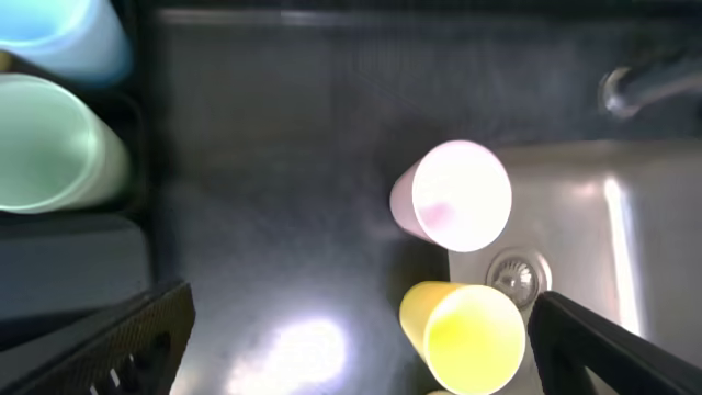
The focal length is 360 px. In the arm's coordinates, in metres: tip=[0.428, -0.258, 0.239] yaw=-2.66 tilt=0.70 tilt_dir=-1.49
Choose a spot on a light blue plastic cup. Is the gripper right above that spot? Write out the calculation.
Light blue plastic cup: pixel (64, 33)
Spot straight below the gripper: (282, 280)
Gap right in the image ≈ -0.132 m
Gap up in the image ≈ 0.136 m
Image right, in the arm's axes = (cos(yaw), sin(yaw)) = (cos(-2.66), sin(-2.66)) = (-0.886, -0.463)
Image up, in the arm's axes = (-sin(yaw), cos(yaw)) = (0.463, -0.886)
Move = gap right × image right + gap up × image up = -0.132 × (-0.886, -0.463) + 0.136 × (0.463, -0.886) = (0.180, -0.059) m
New position = tip + move = (0.428, -0.258) + (0.180, -0.059) = (0.608, -0.317) m
Length of the move = √(0.180² + (-0.059)²) = 0.189 m
Lined up (within 0.02 m)? 0.189 ≥ 0.02, so no
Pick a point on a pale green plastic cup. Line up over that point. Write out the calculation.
Pale green plastic cup: pixel (64, 159)
Spot straight below the gripper: (282, 280)
Gap right in the image ≈ -0.142 m
Gap up in the image ≈ 0.075 m
Image right, in the arm's axes = (cos(yaw), sin(yaw)) = (cos(-2.66), sin(-2.66)) = (-0.886, -0.463)
Image up, in the arm's axes = (-sin(yaw), cos(yaw)) = (0.463, -0.886)
Move = gap right × image right + gap up × image up = -0.142 × (-0.886, -0.463) + 0.075 × (0.463, -0.886) = (0.161, -0.001) m
New position = tip + move = (0.428, -0.258) + (0.161, -0.001) = (0.589, -0.259) m
Length of the move = √(0.161² + (-0.001)²) = 0.161 m
Lined up already (within 0.02 m)? 0.161 ≥ 0.02, so no
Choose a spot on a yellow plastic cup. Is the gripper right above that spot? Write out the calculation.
Yellow plastic cup: pixel (462, 323)
Spot straight below the gripper: (282, 280)
Gap right in the image ≈ 0.141 m
Gap up in the image ≈ -0.031 m
Image right, in the arm's axes = (cos(yaw), sin(yaw)) = (cos(-2.66), sin(-2.66)) = (-0.886, -0.463)
Image up, in the arm's axes = (-sin(yaw), cos(yaw)) = (0.463, -0.886)
Move = gap right × image right + gap up × image up = 0.141 × (-0.886, -0.463) + (-0.031) × (0.463, -0.886) = (-0.139, -0.038) m
New position = tip + move = (0.428, -0.258) + (-0.139, -0.038) = (0.289, -0.296) m
Length of the move = √((-0.139)² + (-0.038)²) = 0.144 m
Lined up (within 0.02 m)? 0.144 ≥ 0.02, so no
